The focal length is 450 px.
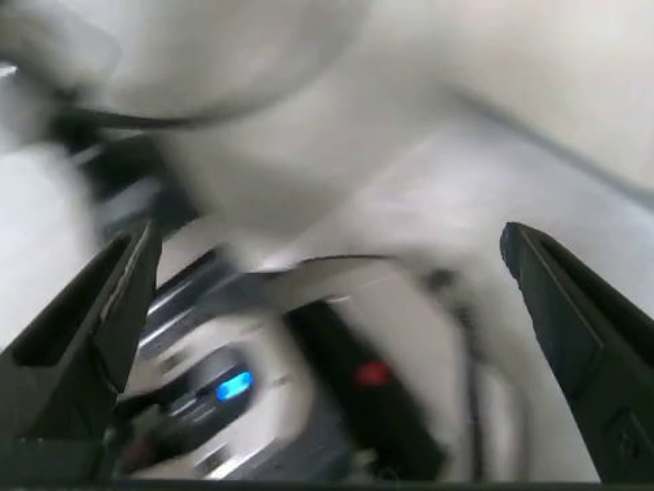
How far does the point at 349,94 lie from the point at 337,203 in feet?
0.803

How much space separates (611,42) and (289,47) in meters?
0.415

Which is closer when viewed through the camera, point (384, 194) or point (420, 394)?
point (420, 394)

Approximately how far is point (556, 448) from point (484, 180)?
48.7 cm

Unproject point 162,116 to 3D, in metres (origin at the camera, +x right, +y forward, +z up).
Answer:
(-0.242, 0.647, 0.191)

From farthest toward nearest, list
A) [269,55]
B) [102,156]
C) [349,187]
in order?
[349,187] > [269,55] > [102,156]

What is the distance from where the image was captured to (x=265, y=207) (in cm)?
86.6

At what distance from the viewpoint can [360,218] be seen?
99.6 cm

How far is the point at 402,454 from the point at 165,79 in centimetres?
57.4

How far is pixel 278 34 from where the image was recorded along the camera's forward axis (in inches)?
25.79

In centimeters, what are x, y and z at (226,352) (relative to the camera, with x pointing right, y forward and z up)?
(-9.5, 42.3, -10.2)

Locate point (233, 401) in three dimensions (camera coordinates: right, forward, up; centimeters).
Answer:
(-8.4, 40.1, -14.1)

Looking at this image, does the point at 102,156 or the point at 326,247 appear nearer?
the point at 102,156

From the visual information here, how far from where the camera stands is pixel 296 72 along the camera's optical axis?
712 mm

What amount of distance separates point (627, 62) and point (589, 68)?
5.3cm

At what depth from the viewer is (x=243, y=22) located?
0.619m

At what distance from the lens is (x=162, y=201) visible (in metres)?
0.507

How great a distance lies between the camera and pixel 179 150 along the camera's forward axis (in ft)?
2.270

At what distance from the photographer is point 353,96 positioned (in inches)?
31.32

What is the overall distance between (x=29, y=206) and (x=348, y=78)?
532 mm

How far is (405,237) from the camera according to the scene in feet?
3.029

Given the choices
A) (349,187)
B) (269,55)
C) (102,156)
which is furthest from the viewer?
(349,187)
